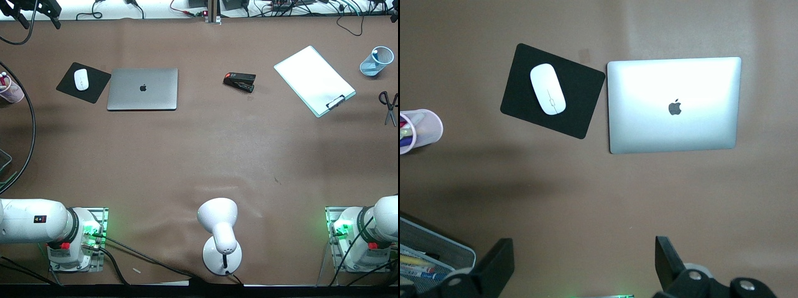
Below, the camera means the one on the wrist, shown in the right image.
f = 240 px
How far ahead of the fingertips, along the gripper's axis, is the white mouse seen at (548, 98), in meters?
0.380 m
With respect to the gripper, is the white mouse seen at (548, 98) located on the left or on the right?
Left
